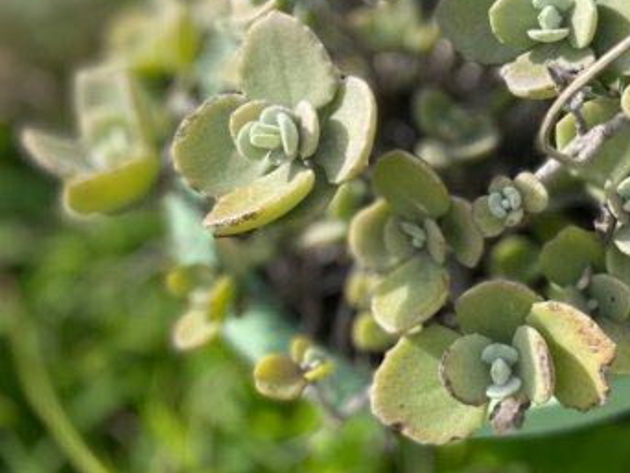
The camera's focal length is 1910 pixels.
How long is the small leaf rosette @ (492, 365) in actual size?
A) 0.083 m
B) 0.050 m
C) 0.031 m
D) 0.136 m
Answer: A) 0.083 m
Estimate, in the real 3D scene, the distance from the round fleshy leaf @ (422, 391) to the teal plastic pot @ (542, 418).
A) 0.066 m
B) 0.099 m
Answer: B) 0.099 m
